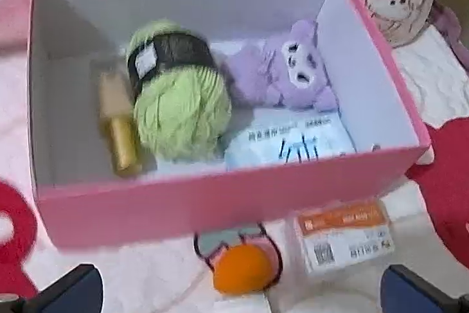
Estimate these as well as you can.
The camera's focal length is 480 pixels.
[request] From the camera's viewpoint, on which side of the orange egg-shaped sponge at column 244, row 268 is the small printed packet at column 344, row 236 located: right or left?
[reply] right
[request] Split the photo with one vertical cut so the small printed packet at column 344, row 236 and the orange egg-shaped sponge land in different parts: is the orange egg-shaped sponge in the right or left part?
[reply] left
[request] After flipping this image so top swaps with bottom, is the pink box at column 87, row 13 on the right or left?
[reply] left
